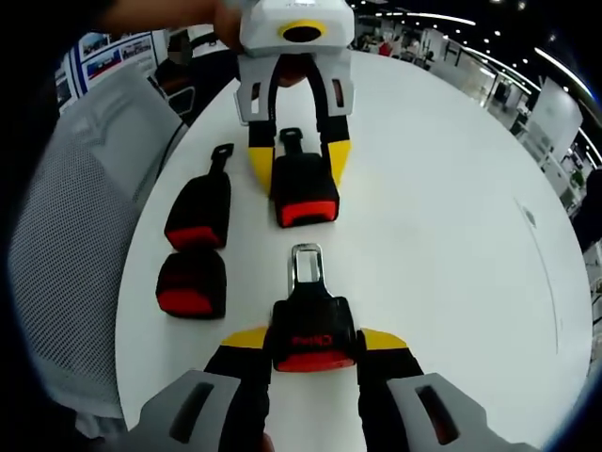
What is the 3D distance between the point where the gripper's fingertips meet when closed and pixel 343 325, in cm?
2.5

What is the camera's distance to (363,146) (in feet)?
0.810

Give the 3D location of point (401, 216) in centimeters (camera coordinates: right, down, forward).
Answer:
(9.6, -1.8, 18.8)

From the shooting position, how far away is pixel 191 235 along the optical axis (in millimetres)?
137

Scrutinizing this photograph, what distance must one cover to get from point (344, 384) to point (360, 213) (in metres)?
0.151

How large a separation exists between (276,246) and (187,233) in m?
0.075

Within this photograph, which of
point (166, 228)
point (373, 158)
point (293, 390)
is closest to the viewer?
point (293, 390)

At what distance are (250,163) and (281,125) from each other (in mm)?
97

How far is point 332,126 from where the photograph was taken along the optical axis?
0.157m

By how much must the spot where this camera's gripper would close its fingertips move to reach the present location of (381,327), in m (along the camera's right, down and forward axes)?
(0.053, 0.010, 0.009)

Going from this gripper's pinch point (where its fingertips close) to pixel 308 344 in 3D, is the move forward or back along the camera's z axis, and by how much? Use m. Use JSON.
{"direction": "back", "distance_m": 0.025}

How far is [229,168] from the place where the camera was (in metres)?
0.218

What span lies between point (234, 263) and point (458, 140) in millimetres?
468

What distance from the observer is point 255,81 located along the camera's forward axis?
12.4 centimetres

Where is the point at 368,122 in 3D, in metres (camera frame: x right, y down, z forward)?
(0.102, -0.185, 0.286)

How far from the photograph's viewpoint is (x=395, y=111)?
12.94 inches

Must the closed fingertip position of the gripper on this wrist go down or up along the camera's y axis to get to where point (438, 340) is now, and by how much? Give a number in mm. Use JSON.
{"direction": "down", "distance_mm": 30}

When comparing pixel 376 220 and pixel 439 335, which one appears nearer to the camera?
pixel 439 335

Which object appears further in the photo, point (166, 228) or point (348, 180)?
point (348, 180)

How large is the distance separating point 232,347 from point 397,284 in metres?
0.134

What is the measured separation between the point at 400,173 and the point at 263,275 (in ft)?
0.645

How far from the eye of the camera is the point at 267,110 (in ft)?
0.458

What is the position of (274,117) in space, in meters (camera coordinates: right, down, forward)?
(-0.029, -0.101, 0.151)

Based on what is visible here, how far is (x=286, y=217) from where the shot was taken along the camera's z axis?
16.0cm

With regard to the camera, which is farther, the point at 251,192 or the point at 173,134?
the point at 173,134

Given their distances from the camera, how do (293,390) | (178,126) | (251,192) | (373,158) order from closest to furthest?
(293,390) → (251,192) → (373,158) → (178,126)

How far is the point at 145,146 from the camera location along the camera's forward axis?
0.209m
